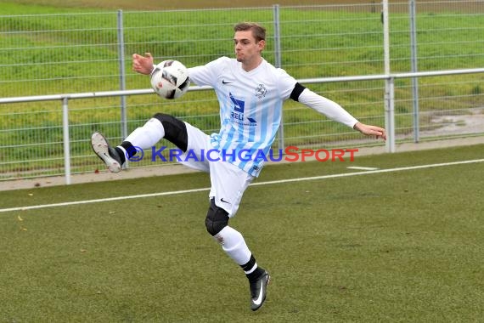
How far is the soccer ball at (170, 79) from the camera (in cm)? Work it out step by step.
Edge pixels: (170, 59), (170, 99)
Actual span: about 28.4 cm
Span in pixels = 99 - 59 = 40 px
Focal length: about 2090 px
Distance from the camera = focal length * actual span / span in pixels = 2090 * 28.4 / 40 = 1483.9 cm
